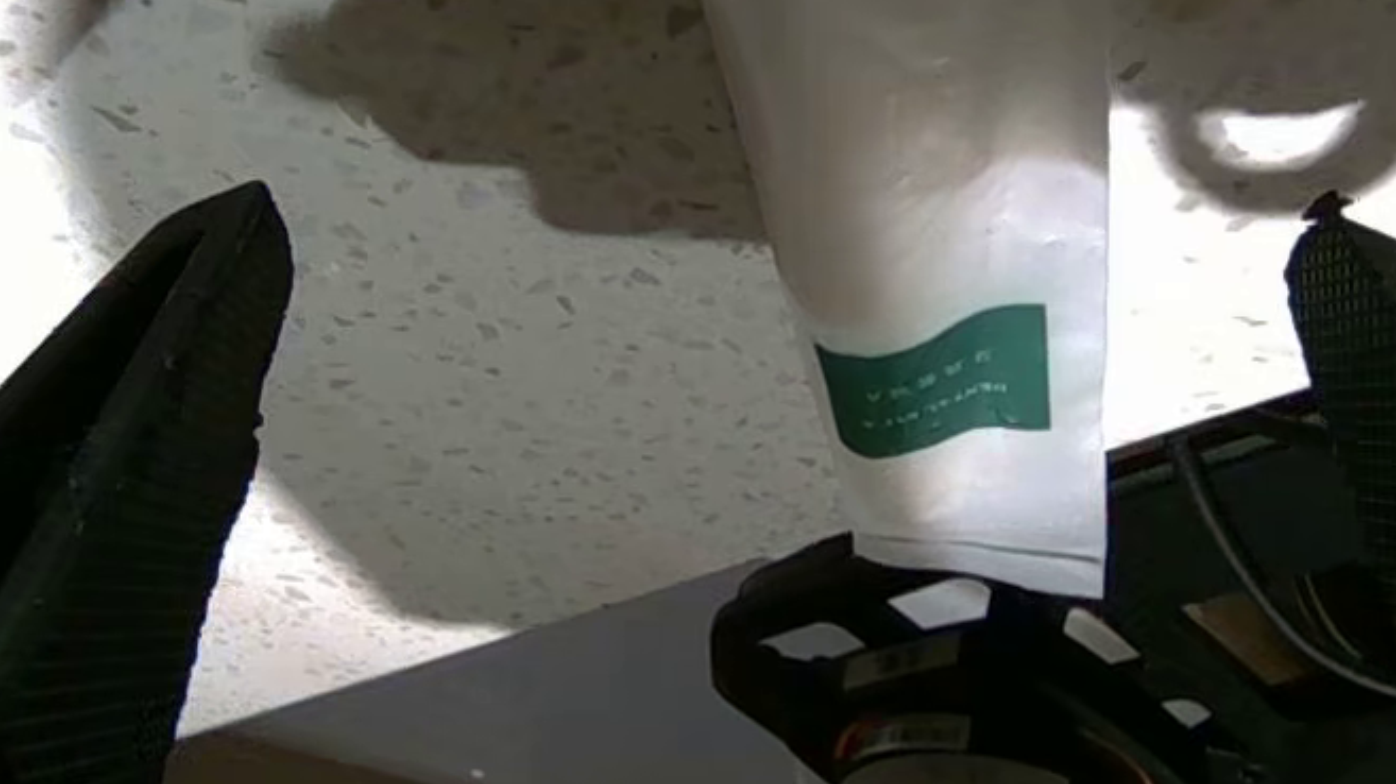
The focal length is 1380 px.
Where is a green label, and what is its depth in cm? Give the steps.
Position in the image: (957, 385)
Edges: (829, 402), (1046, 363)
Span in pixels = sqrt((1046 - 829)^2 + (402 - 363)^2) = 220 px
Real span: about 2.7 cm
Depth = focal length * real span / span in pixels = 1380 * 2.7 / 220 = 16.9 cm
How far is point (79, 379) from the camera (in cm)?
9.8
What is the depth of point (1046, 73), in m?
0.122
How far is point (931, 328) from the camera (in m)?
0.156
